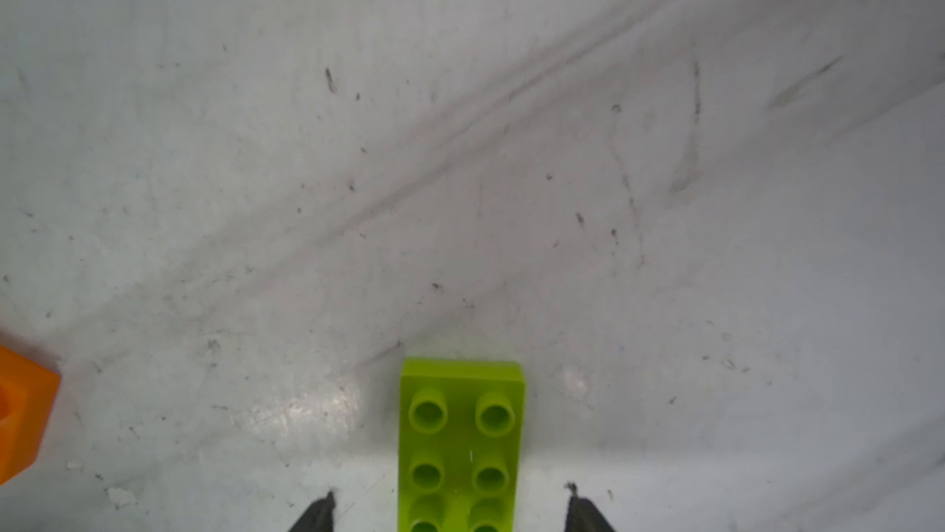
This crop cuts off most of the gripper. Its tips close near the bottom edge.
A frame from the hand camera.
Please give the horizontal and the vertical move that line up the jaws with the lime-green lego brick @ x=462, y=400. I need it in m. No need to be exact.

right: 0.00 m; up: 0.02 m

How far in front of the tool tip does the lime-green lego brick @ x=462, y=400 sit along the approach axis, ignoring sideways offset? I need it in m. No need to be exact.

~0.02 m

